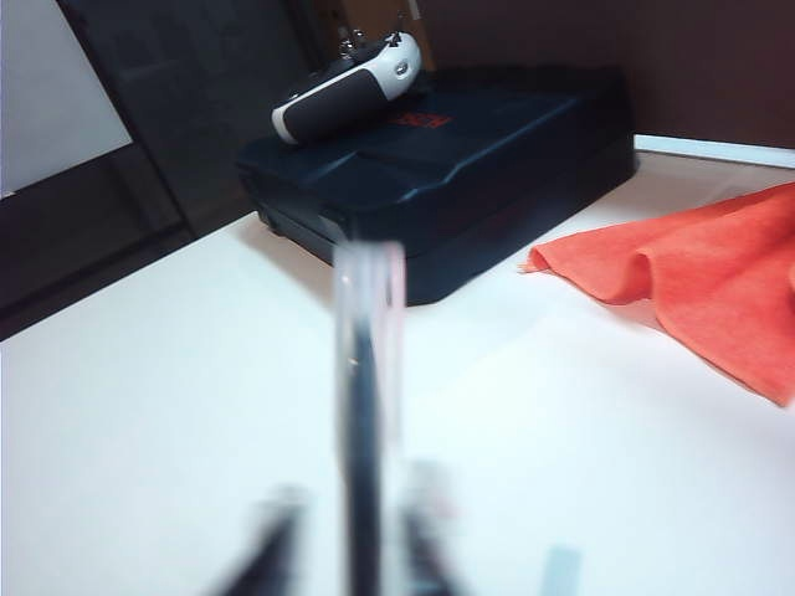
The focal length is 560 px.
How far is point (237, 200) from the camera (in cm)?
280.8
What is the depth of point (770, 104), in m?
0.410
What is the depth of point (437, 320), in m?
0.416
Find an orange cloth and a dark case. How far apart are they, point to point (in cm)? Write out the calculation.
Orange cloth: pixel (708, 273), depth ~ 33.5 cm
Dark case: pixel (460, 154), depth ~ 42.6 cm
Offset across the image ~ 16.6 cm
Depth offset = 42.6 - 33.5 = 9.1 cm
Straight-line distance = sqrt(offset across the image**2 + depth offset**2) = sqrt(16.6**2 + 9.1**2) = 18.9 cm
